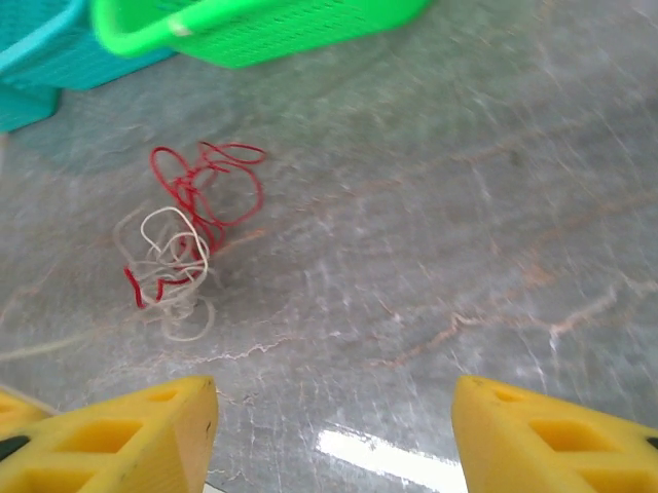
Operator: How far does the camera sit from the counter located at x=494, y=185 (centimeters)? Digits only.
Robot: 21.5
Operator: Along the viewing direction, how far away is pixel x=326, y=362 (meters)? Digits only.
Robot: 0.255
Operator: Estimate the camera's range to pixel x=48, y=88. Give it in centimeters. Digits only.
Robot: 51.6
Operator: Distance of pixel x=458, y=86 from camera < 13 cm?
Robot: no
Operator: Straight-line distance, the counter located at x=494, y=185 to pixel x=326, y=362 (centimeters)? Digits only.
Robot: 14.6
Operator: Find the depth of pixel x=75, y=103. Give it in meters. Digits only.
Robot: 0.505
